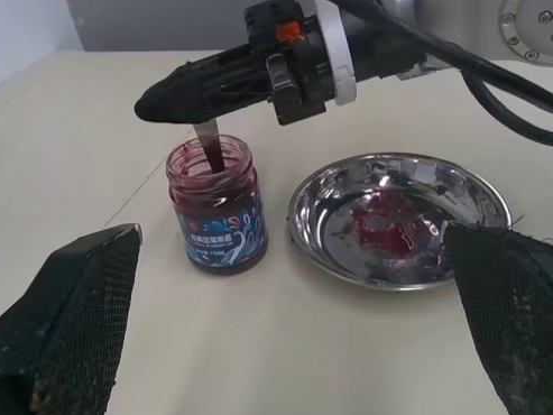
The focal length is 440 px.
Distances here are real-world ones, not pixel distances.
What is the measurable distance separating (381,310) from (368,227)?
0.232ft

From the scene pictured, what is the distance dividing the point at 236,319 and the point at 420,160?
0.176 m

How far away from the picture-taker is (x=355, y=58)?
0.223 meters

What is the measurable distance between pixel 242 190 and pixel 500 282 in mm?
193

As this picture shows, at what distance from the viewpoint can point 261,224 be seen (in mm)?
292

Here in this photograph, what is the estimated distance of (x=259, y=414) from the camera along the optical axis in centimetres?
22.0

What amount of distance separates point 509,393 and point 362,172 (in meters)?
0.271

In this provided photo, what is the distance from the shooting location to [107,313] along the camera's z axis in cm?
7.8

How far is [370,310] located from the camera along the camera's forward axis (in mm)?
264

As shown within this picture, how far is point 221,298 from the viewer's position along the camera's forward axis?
0.283 meters

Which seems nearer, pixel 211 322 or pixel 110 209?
pixel 211 322

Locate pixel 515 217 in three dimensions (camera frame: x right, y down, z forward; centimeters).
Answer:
(16.7, 0.7, 31.5)

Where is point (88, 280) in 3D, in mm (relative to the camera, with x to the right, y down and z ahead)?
(-31, 12, 71)

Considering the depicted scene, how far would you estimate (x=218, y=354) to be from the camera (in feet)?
0.819

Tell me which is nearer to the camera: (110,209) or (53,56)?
(110,209)

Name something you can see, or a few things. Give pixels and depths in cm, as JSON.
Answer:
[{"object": "round steel dish", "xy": [397, 219], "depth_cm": 31.9}]

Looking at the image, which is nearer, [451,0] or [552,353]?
[552,353]

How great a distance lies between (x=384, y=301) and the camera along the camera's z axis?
0.881 feet
